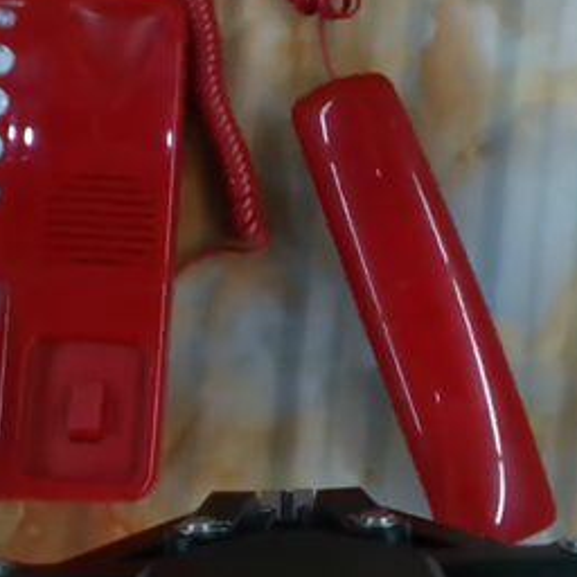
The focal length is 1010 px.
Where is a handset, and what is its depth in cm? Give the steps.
Location: (424, 312)
Endpoints: (368, 331), (478, 291)
Apparent span = sqrt((478 - 368)**2 + (331 - 291)**2) = 117 px
True span ~ 4.5 cm
Distance from the camera = focal length * true span / apparent span = 1010 * 4.5 / 117 = 38.8 cm
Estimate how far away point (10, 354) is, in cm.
37.3
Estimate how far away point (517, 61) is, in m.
0.436
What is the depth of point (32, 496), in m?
0.370
